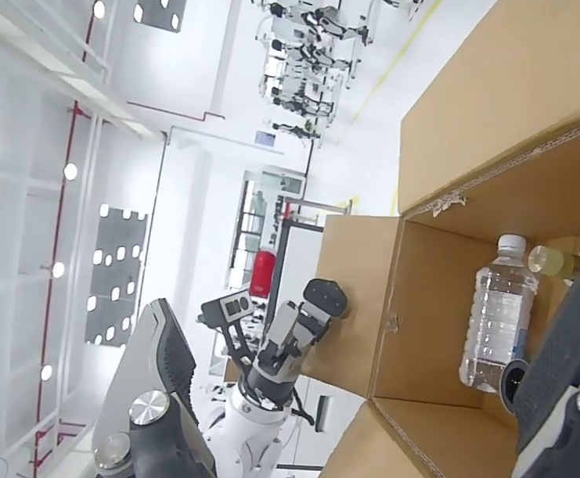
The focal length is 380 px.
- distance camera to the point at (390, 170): 292 centimetres
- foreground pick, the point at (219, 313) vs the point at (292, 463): the point at (219, 313)
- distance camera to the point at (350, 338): 47 centimetres
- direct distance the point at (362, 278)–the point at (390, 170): 259 centimetres
